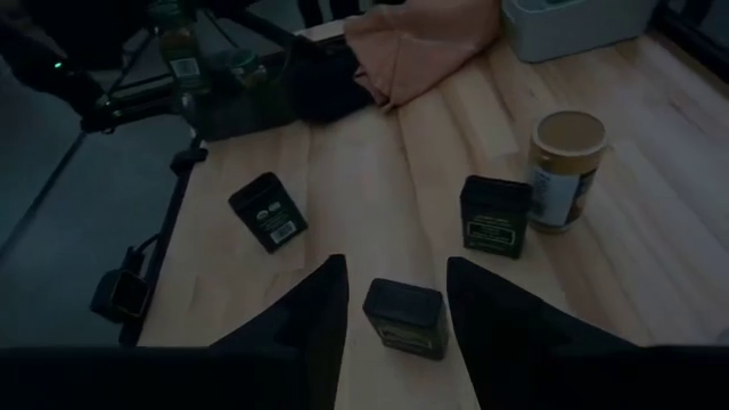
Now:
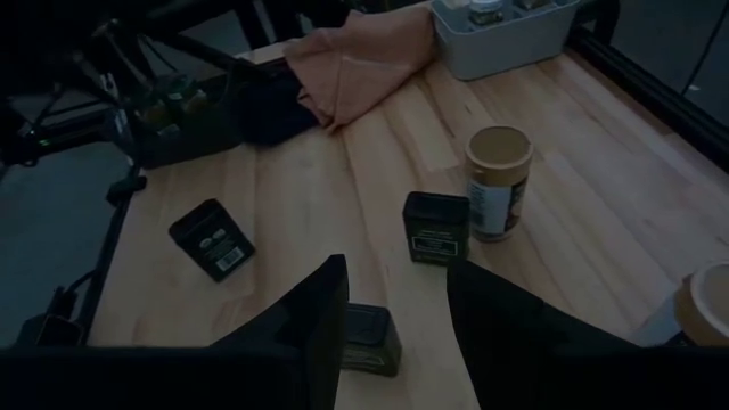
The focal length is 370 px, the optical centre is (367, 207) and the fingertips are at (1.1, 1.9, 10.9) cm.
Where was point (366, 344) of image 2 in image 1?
[419, 325]
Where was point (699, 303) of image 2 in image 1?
out of view
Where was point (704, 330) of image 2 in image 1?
out of view
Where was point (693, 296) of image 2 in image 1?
out of view
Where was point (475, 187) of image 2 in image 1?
[539, 174]
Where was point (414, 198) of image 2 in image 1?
[471, 183]
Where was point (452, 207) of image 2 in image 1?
[512, 195]
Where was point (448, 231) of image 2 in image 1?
[506, 219]
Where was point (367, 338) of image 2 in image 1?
[420, 320]
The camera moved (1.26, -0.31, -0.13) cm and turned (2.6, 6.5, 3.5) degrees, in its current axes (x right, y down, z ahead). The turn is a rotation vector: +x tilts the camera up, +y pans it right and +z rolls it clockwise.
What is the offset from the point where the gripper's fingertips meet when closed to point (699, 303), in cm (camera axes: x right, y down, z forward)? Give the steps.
In image 1: out of view, so can't triangulate
Depth by eye ≈ 21.5 cm
Right of the camera ≈ 19.6 cm
Down from the camera ≈ 5.6 cm
From the fingertips = (right, down, depth) - fingertips = (19.6, 5.6, 21.5) - (1.1, 1.9, 10.9) = (18.5, 3.7, 10.6) cm
Between the fingers? no
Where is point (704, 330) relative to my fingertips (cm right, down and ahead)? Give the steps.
In image 1: out of view, so can't triangulate
Depth by eye ≈ 21.4 cm
Right of the camera ≈ 19.7 cm
Down from the camera ≈ 7.2 cm
From the fingertips = (right, down, depth) - fingertips = (19.7, 7.2, 21.4) - (1.1, 1.9, 10.9) = (18.6, 5.3, 10.5) cm
Between the fingers? no
